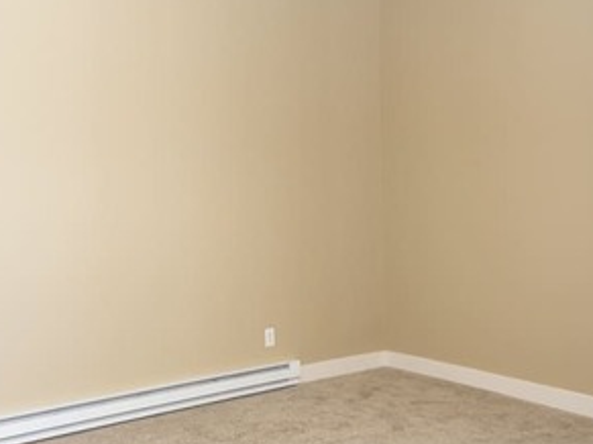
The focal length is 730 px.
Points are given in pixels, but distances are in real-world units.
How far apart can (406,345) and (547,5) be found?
232 centimetres

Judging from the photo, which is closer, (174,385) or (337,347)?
(174,385)

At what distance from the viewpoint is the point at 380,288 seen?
5041mm

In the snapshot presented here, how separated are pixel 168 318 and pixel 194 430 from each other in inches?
26.5

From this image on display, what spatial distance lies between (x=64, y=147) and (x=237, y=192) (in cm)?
110

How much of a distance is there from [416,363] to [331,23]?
2317mm

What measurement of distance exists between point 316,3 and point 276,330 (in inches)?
84.0

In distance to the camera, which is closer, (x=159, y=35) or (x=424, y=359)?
(x=159, y=35)

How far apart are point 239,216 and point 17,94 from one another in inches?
58.0

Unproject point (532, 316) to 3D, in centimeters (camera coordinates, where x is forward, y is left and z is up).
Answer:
(413, -132, -53)

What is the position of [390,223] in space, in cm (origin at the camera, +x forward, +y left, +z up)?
(500, -64, 0)

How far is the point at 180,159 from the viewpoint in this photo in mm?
4127

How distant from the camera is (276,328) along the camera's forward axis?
4555 millimetres

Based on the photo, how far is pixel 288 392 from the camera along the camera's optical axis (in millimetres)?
4426

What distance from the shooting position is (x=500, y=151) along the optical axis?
167 inches

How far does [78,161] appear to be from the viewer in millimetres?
3745

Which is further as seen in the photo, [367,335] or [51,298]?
[367,335]

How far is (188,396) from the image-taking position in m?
4.07

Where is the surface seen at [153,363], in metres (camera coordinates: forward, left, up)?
(4.05, 0.80, -0.78)

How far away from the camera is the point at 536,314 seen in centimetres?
411

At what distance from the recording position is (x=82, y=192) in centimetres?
377
